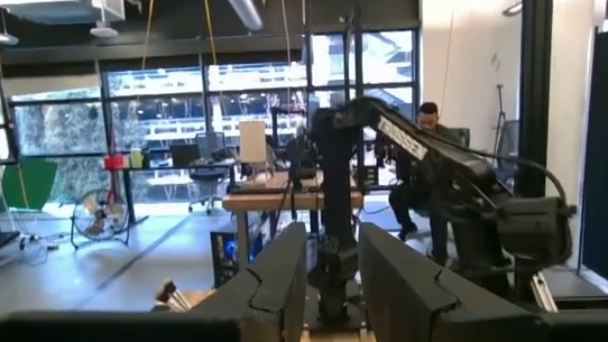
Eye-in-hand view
Find the depth of point <582, 75>. Roughly is fine.
Answer:
Around 11 ft
If I drew a straight line from point <582, 75> to point <276, 195>, how long would it be? Roughly is fine.
Answer:
Around 10 ft
Is point <276, 195> or point <277, 276> the nearer one?
Answer:
Point <277, 276>
Need depth of point <131, 76> from the camera. Roughly is fine.
Answer:
Around 15 ft
how far away is point <342, 229> from the camera in this shot
Roughly is fine.
Answer:
Around 2 ft
